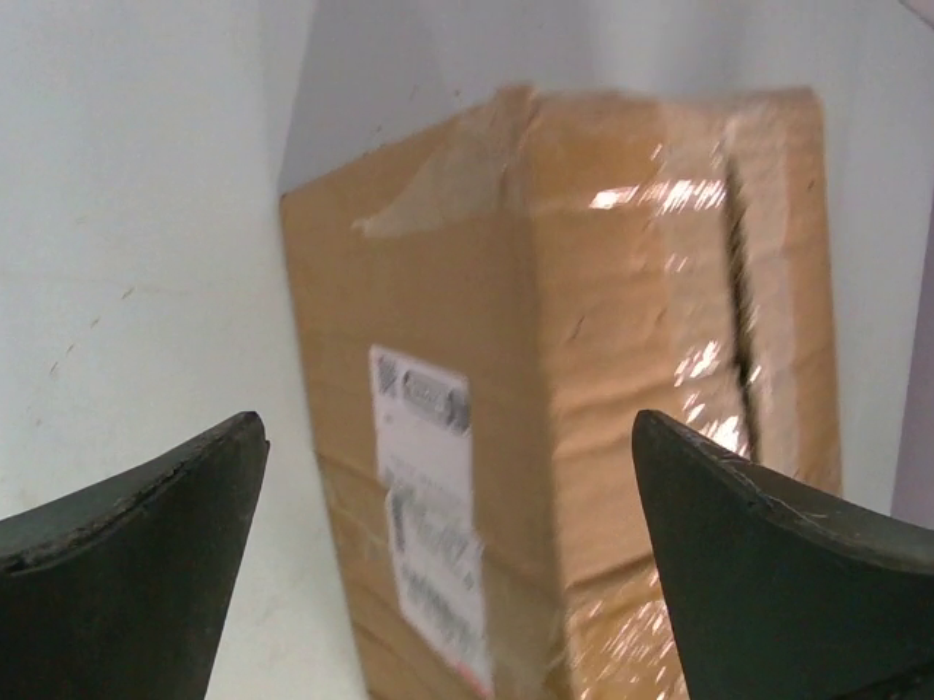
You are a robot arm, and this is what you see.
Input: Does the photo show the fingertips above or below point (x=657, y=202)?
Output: below
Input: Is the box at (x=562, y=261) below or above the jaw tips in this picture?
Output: above
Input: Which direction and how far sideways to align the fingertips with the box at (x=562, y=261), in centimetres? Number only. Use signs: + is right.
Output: 2.9
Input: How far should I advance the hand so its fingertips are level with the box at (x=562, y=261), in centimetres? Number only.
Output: 3.7
